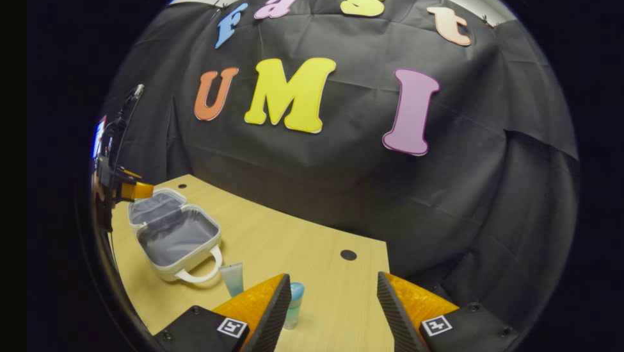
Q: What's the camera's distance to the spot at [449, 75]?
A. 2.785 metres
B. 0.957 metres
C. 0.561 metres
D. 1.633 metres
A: C
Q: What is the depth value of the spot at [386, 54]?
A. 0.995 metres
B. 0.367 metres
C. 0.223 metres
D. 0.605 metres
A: D
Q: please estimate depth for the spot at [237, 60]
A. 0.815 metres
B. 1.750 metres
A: A
